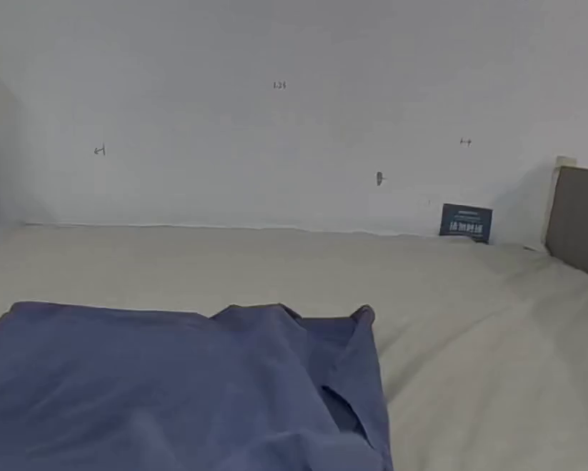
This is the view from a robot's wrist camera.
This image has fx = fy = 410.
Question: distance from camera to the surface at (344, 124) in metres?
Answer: Around 1.30 m

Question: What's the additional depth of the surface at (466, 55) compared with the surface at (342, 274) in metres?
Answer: Around 0.39 m

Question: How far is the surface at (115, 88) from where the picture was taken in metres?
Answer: Around 1.34 m

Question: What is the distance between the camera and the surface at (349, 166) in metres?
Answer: Around 1.32 m

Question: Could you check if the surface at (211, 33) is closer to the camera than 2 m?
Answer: Yes

